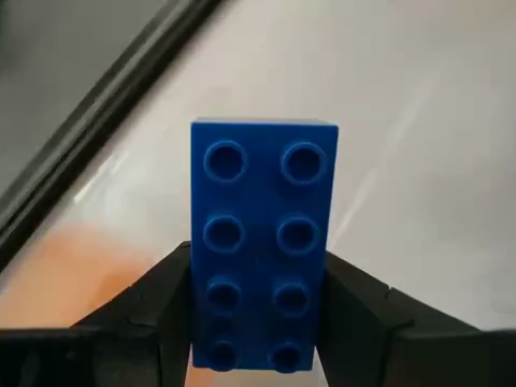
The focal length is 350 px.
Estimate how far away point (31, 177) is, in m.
0.338
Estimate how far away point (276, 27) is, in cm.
33.8
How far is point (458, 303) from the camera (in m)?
0.206
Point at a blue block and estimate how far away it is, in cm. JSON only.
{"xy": [261, 161], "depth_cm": 7.7}
